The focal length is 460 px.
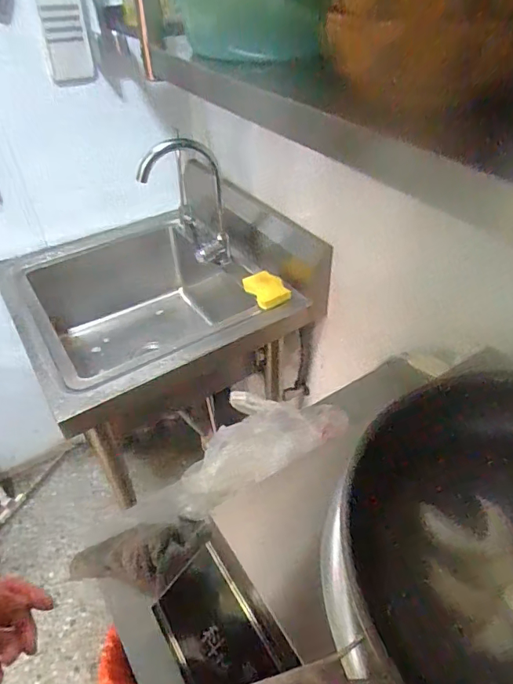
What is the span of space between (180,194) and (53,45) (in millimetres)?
425

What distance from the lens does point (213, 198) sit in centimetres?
121.8

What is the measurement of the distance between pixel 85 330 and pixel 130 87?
0.619 m

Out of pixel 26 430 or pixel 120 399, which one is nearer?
pixel 120 399

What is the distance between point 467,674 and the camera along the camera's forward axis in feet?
1.103

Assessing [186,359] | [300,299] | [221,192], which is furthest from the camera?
[221,192]

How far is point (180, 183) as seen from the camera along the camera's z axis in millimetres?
1209

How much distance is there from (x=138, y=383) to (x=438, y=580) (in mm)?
591

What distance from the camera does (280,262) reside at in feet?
3.501

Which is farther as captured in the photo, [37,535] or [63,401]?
[37,535]

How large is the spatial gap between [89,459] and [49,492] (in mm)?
154

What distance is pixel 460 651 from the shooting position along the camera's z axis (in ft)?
1.135

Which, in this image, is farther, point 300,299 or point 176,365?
point 300,299

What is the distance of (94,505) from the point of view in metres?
1.450

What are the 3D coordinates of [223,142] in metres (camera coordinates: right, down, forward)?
(-0.075, -0.449, 1.037)

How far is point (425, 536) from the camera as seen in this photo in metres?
0.399

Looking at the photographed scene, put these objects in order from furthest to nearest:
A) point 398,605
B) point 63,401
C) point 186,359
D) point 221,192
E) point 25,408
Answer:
1. point 25,408
2. point 221,192
3. point 186,359
4. point 63,401
5. point 398,605

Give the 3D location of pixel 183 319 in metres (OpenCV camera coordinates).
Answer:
(-0.206, -0.063, 1.308)

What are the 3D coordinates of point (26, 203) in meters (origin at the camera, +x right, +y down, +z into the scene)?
(-0.578, -0.348, 1.158)

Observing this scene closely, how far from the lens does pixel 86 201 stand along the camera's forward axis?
4.511ft

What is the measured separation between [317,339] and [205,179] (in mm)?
502

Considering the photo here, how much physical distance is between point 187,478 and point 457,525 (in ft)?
1.030

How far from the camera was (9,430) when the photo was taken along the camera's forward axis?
142.1 centimetres
